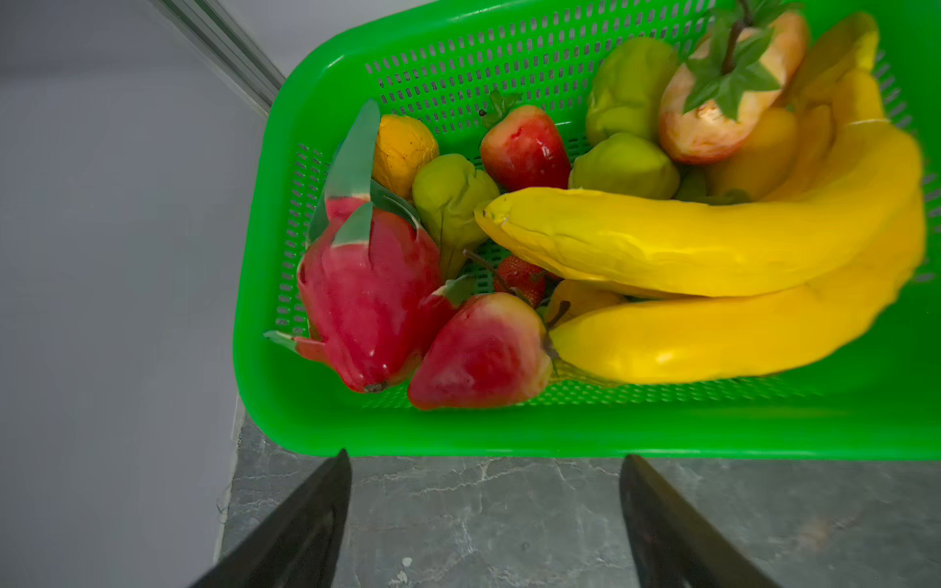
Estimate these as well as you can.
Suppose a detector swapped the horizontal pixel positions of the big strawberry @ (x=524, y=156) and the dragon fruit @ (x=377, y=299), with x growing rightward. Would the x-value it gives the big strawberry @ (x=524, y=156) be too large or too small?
too small

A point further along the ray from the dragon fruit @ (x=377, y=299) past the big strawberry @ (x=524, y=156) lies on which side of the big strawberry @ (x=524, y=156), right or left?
right

